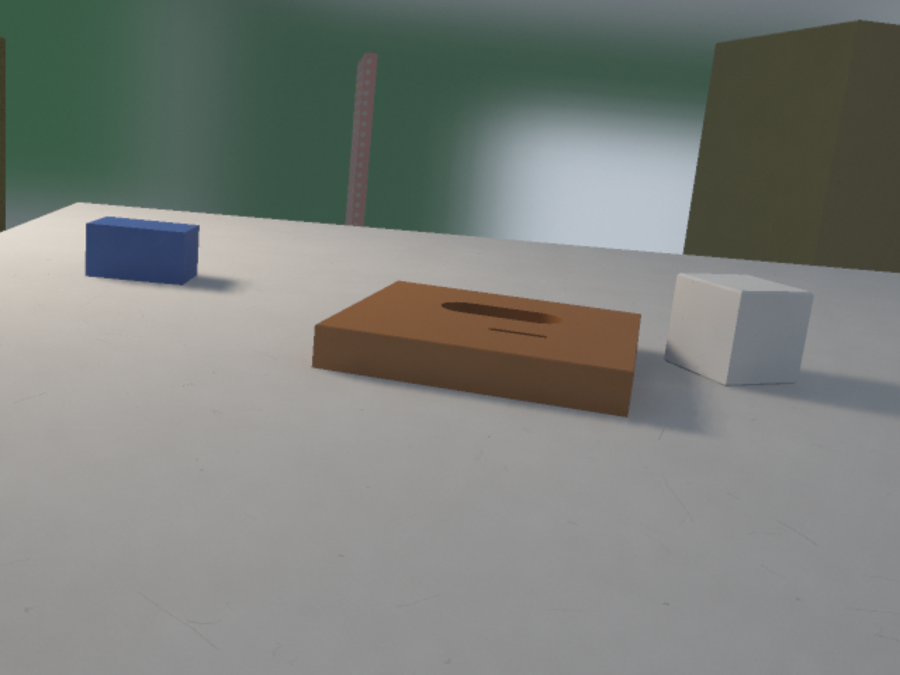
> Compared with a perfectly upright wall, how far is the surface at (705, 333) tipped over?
~0 degrees
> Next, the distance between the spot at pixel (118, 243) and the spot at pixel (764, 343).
~34 centimetres
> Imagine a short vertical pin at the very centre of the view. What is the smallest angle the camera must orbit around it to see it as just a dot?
~77 degrees
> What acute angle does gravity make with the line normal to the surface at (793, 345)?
~90 degrees
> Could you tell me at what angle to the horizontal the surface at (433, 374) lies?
~90 degrees
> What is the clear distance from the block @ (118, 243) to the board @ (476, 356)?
~12 centimetres
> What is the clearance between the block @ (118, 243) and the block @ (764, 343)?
~26 centimetres
